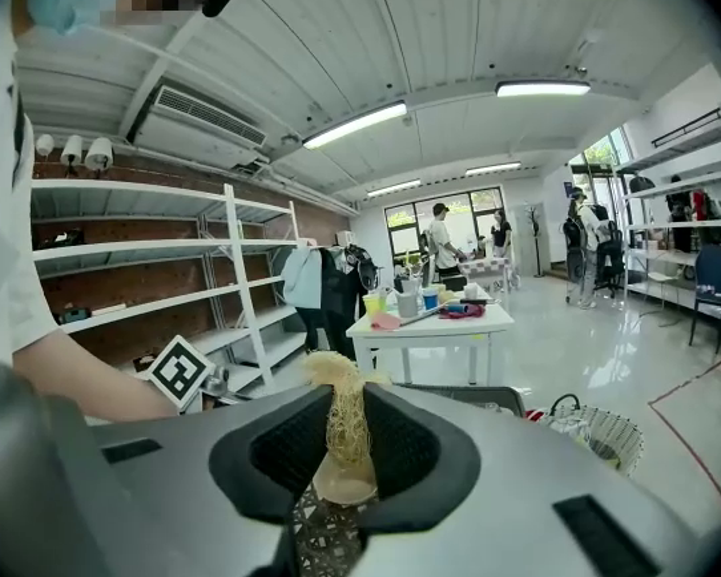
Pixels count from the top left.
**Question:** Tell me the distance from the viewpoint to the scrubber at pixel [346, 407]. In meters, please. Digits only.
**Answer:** 0.10

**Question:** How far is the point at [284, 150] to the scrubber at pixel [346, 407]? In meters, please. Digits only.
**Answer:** 3.15

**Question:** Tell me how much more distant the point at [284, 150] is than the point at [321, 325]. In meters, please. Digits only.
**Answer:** 1.04

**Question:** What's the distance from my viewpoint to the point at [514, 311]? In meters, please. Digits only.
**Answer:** 2.45

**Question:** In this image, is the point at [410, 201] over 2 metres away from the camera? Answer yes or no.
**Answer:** Yes

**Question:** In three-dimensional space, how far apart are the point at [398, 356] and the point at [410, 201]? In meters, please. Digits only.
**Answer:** 4.17

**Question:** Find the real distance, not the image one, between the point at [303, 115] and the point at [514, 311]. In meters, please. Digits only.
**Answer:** 3.72

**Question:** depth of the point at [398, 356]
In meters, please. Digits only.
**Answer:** 2.03

